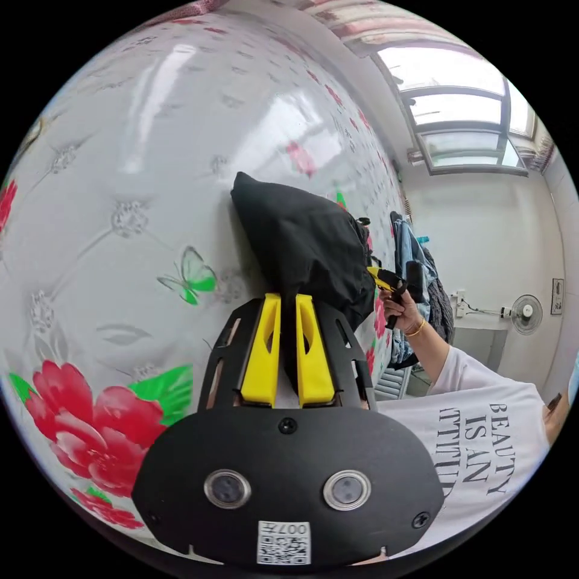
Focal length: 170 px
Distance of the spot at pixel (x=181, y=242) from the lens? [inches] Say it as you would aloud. four inches
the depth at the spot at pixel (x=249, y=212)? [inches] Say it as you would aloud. five inches
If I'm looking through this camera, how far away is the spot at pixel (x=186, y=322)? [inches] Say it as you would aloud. four inches
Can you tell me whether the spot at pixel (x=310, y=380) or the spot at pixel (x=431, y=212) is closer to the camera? the spot at pixel (x=310, y=380)
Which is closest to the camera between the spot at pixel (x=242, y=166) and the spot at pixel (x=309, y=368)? the spot at pixel (x=309, y=368)
